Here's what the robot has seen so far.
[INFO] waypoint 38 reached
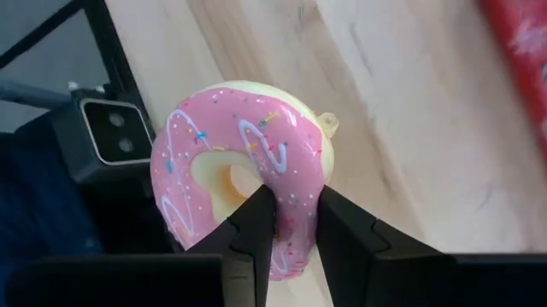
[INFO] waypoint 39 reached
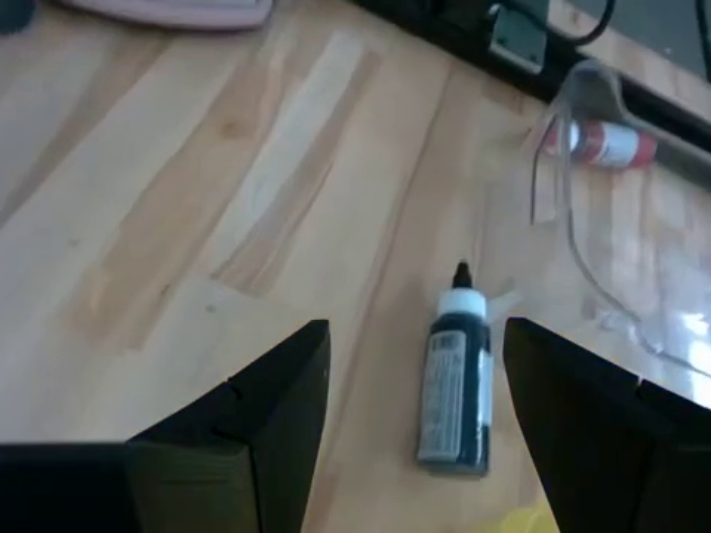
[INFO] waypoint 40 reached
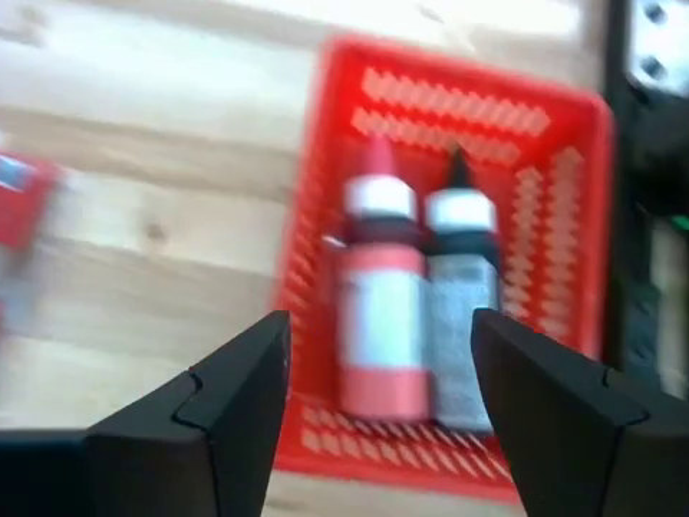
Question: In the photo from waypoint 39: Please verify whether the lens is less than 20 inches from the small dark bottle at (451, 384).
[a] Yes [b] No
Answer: [a]

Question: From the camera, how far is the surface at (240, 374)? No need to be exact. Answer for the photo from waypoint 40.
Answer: 3 inches

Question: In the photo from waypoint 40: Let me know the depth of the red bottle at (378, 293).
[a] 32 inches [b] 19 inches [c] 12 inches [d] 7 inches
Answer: [d]

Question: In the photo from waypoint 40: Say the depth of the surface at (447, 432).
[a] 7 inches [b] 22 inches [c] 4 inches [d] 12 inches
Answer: [a]

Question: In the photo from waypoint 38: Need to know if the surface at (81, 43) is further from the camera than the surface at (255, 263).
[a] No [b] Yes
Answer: [b]

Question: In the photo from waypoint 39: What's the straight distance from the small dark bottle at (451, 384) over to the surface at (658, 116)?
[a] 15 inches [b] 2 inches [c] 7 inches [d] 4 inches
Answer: [a]

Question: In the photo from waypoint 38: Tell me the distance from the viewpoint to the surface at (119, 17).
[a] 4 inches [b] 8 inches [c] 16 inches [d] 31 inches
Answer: [b]

